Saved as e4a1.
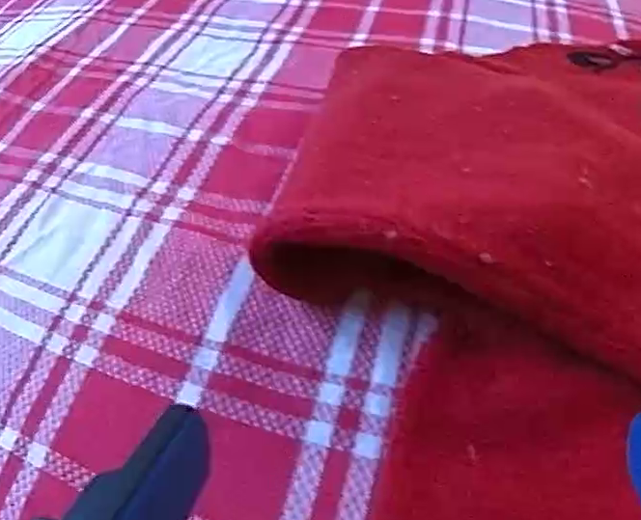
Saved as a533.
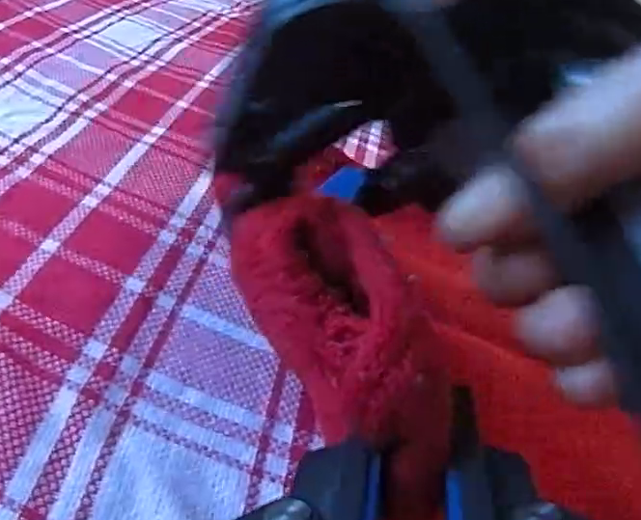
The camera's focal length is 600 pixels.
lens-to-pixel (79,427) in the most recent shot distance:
16.6 cm
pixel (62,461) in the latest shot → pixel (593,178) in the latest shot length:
15.7 cm
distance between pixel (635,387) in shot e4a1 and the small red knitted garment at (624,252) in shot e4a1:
4.5 cm
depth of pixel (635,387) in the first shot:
15.6 cm
